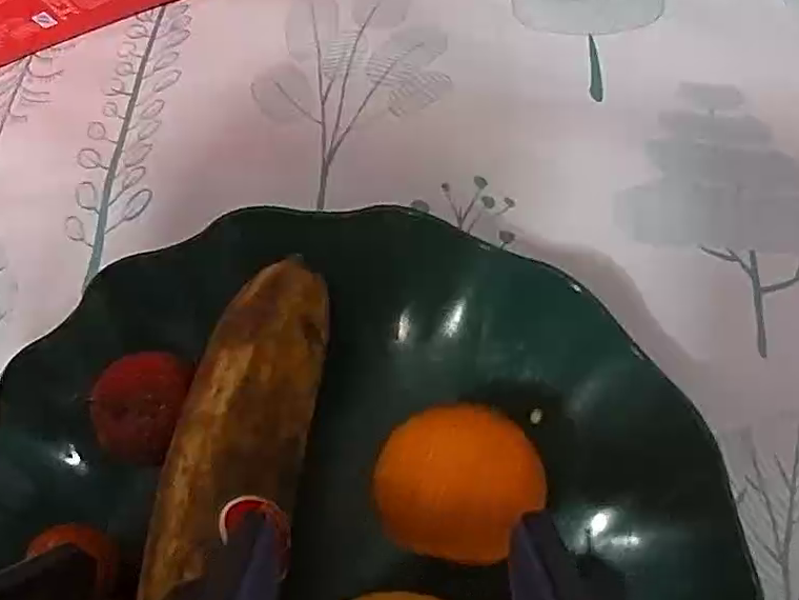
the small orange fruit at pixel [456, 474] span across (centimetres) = 3.8
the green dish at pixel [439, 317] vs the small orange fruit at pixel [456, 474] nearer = small orange fruit
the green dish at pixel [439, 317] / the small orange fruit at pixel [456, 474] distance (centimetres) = 4.7
